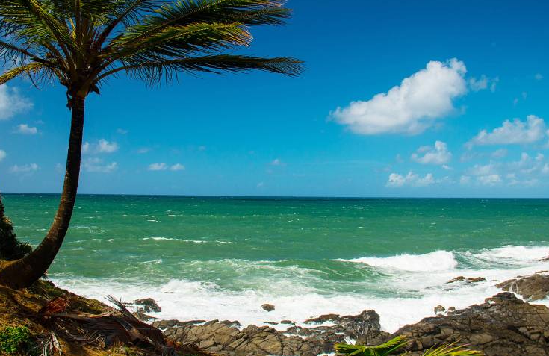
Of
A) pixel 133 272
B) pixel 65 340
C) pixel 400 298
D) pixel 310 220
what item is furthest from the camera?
pixel 310 220

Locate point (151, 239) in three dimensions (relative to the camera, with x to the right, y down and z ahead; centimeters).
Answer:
(-1019, 513, 3340)

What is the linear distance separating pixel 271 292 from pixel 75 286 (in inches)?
322

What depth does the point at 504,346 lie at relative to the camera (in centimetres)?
1105

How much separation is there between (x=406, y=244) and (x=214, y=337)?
26.1 m

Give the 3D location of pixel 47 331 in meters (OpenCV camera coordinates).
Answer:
(-2.67, 1.81, 4.78)

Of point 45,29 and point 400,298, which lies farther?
point 400,298

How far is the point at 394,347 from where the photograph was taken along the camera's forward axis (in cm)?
457

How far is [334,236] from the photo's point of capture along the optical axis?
128 feet

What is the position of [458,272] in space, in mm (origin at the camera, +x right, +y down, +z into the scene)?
(10437, 5340, 22607)

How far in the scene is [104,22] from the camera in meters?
5.50

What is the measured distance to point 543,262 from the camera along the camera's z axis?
25295 millimetres

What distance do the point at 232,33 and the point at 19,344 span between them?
445 centimetres

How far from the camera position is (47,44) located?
5.43 metres

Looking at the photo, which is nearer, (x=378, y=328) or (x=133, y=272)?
(x=378, y=328)

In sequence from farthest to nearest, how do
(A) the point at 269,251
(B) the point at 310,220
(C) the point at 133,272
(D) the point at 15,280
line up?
(B) the point at 310,220 > (A) the point at 269,251 > (C) the point at 133,272 > (D) the point at 15,280

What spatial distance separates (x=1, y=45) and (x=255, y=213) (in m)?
68.9

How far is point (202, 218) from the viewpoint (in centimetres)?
5851

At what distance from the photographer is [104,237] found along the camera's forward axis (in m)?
33.9

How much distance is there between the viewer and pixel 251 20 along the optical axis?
613 centimetres

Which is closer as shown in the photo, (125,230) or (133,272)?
(133,272)

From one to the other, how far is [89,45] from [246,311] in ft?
36.9

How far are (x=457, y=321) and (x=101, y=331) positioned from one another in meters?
11.3
